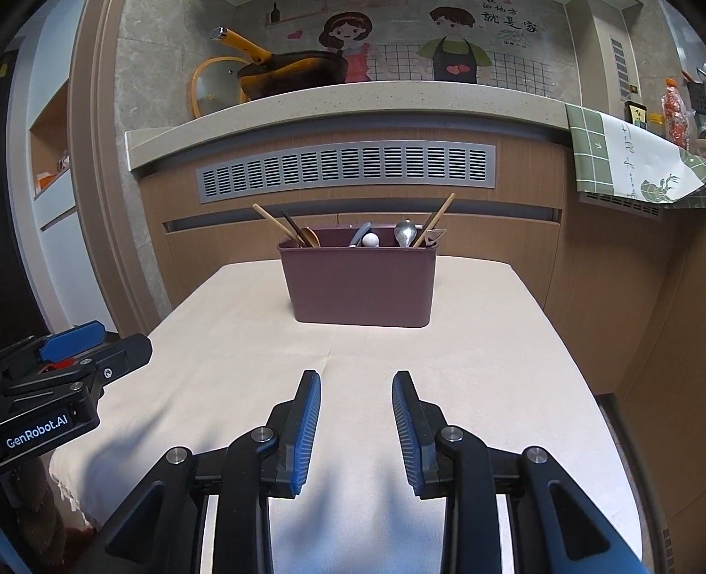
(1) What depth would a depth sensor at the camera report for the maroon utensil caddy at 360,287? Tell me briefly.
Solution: The maroon utensil caddy at 360,287 is at a depth of 33.7 centimetres.
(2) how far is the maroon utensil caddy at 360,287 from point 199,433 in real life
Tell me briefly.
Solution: Taking depth into account, point 199,433 and the maroon utensil caddy at 360,287 are 23.6 centimetres apart.
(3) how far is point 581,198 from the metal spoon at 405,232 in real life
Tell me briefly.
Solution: The 3D distance between the metal spoon at 405,232 and point 581,198 comes to 40.3 centimetres.
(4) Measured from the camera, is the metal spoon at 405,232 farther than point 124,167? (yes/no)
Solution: No.
